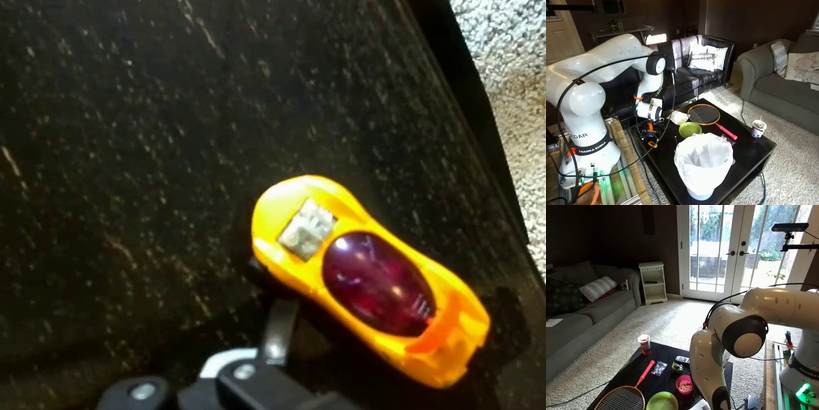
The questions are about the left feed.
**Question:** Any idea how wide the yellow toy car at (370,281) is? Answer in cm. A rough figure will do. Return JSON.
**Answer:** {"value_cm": 3}

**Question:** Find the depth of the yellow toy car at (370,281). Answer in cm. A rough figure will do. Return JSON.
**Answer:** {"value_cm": 15}

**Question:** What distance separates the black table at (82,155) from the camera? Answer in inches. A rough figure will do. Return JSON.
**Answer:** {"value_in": 6}

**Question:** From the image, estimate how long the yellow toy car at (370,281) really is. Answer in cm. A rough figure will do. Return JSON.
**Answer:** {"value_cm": 7}

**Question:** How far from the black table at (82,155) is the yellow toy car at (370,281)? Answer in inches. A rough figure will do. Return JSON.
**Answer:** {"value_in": 3}

